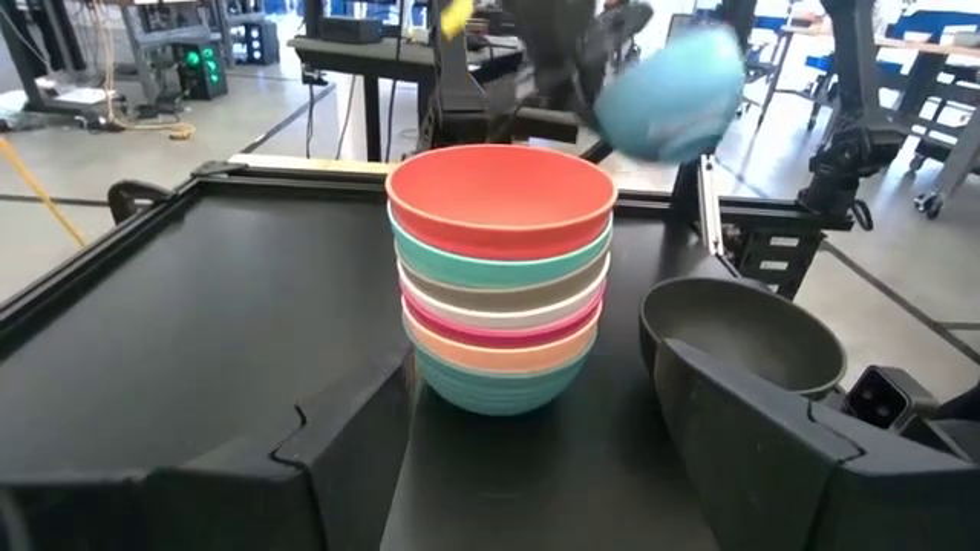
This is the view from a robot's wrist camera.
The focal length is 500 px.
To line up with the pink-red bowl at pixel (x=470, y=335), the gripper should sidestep left.
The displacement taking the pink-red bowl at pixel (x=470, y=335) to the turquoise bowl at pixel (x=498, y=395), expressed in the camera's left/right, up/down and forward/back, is 2 cm to the right, 4 cm down and 3 cm forward.
